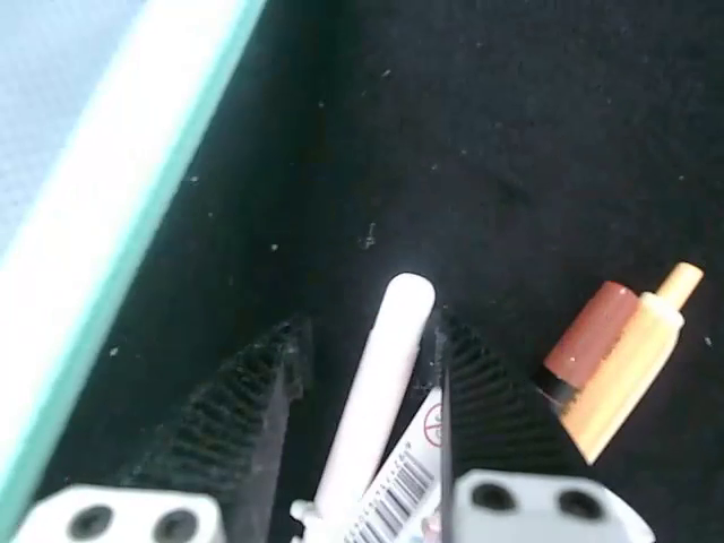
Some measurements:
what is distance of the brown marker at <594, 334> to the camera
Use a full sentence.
The brown marker at <594, 334> has a depth from the camera of 121 mm.
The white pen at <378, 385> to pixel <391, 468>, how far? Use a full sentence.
The vector from the white pen at <378, 385> to pixel <391, 468> has a length of 21 mm.
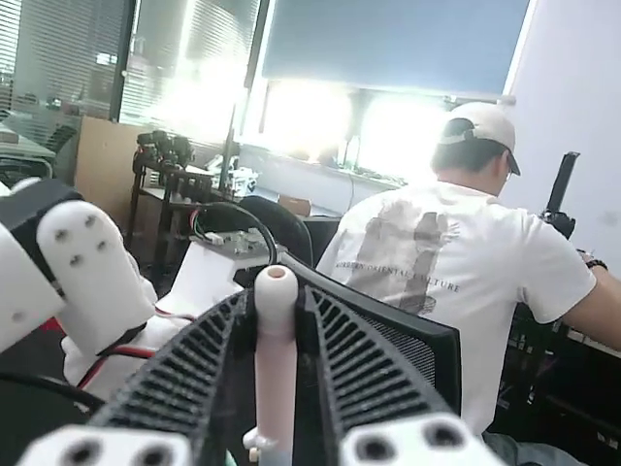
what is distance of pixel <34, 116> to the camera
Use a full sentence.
Pixel <34, 116> has a depth from the camera of 2502 mm.
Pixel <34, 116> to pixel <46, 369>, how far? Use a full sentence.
The vector from pixel <34, 116> to pixel <46, 369> has a length of 2425 mm.
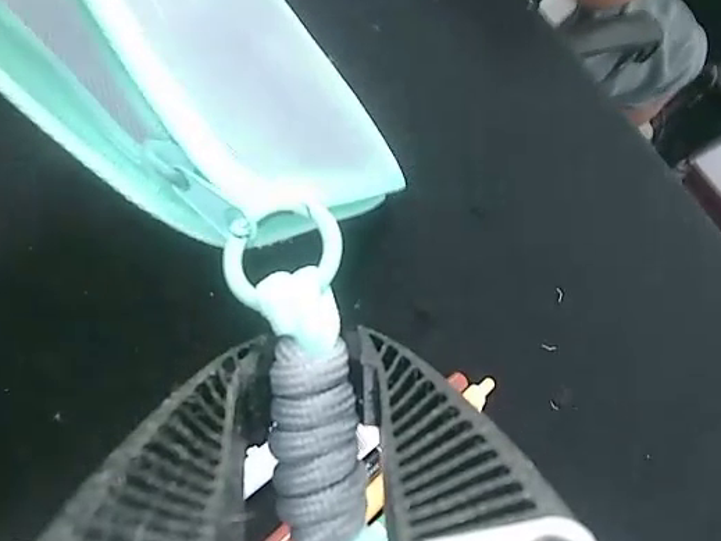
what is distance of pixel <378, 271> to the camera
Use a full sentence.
Pixel <378, 271> has a depth from the camera of 314 mm.
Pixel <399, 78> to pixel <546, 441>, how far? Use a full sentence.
The vector from pixel <399, 78> to pixel <546, 441> has a length of 220 mm.
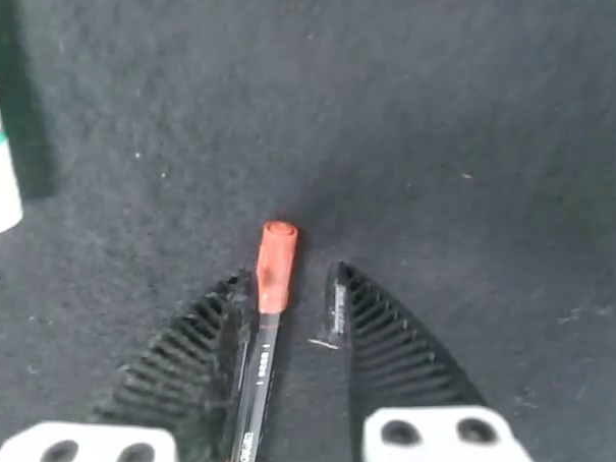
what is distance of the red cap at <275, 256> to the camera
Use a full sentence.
The red cap at <275, 256> has a depth from the camera of 125 mm.
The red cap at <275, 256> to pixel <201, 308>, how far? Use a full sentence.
The vector from the red cap at <275, 256> to pixel <201, 308> has a length of 24 mm.
